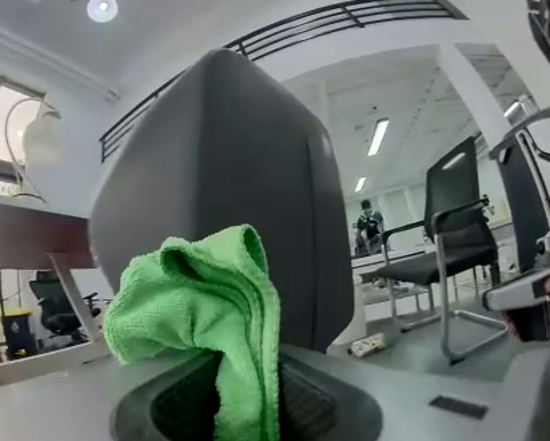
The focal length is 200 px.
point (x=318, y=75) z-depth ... 200 cm
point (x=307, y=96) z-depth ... 262 cm
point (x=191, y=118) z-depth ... 15 cm
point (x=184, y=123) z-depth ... 15 cm
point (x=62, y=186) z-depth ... 217 cm
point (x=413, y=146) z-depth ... 469 cm
